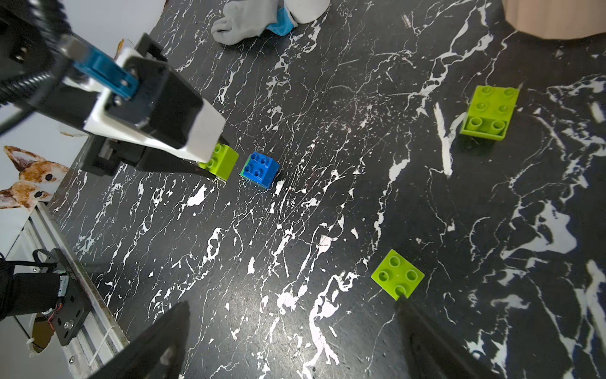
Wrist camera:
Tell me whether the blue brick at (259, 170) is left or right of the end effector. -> Left.
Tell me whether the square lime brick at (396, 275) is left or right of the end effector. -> Right.
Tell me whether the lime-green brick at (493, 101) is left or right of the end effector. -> Right.
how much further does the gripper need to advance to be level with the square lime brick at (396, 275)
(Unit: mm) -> Roughly 76 millimetres.
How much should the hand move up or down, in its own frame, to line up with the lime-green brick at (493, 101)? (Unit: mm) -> Up by 70 millimetres.
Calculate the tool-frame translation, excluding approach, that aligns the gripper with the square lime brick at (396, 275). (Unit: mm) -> Right by 89 millimetres / down by 58 millimetres.
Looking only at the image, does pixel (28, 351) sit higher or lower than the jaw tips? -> Lower.
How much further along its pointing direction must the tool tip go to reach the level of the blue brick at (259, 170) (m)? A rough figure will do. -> Roughly 0.19 metres.
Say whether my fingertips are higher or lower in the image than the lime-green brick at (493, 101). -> Lower.
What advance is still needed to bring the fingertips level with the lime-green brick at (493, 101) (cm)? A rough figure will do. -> Roughly 15 centimetres.
